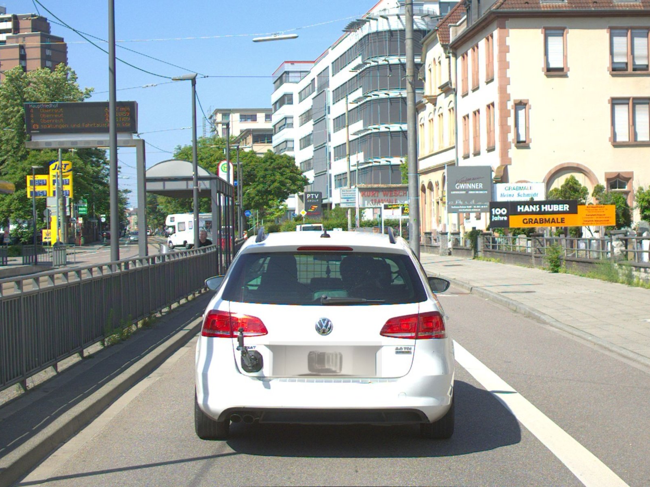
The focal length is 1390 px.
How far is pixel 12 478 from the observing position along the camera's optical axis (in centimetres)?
785

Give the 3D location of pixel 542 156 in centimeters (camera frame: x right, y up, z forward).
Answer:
(1028, 410, 6566)

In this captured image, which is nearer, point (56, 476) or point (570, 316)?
point (56, 476)

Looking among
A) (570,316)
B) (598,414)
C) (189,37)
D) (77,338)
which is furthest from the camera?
(189,37)

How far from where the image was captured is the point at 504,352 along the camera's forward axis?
1641cm

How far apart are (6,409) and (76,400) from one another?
790 millimetres

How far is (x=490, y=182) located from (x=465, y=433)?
5641 cm

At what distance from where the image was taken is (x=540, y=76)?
2604 inches

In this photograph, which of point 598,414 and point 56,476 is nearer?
point 56,476

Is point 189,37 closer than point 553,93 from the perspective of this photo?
Yes

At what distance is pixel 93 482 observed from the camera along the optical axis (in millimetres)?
8128

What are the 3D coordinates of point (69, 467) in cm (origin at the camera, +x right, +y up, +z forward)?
(-157, -137, 857)

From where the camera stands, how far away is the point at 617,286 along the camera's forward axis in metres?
28.7

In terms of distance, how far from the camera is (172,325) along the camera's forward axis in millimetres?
19266

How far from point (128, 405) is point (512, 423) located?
318cm

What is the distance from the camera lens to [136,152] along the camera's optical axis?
18656 mm

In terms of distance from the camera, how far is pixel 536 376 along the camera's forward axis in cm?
1383

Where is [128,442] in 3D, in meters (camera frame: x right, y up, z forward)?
(-1.34, -1.35, 9.56)

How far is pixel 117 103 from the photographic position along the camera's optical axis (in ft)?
69.6

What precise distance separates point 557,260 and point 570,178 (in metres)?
28.2

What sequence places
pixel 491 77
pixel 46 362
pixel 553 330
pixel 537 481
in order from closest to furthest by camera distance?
1. pixel 537 481
2. pixel 46 362
3. pixel 553 330
4. pixel 491 77

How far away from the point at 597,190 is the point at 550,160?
12.2m

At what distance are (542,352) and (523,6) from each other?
51.8 meters
